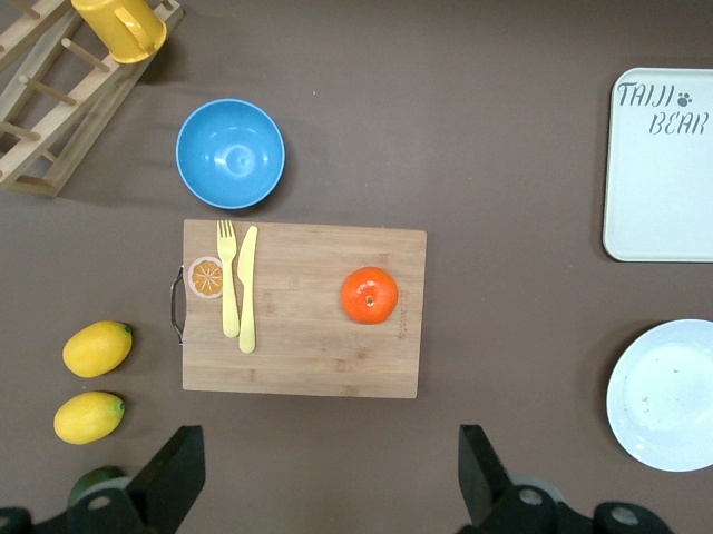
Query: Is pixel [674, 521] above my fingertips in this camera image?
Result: No.
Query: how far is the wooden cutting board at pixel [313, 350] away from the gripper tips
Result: The gap is 44.3 cm.
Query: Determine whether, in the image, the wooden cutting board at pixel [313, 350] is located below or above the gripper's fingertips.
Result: The wooden cutting board at pixel [313, 350] appears above the gripper's fingertips in the image.
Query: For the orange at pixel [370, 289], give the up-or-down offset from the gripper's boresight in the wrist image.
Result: Should be 0.7 cm up.
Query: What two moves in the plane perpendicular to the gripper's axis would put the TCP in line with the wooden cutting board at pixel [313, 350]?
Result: It's 5.5 cm to the left and 8.6 cm down.
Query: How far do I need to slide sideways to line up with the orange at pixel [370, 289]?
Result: Estimate: 2.2 cm to the right.
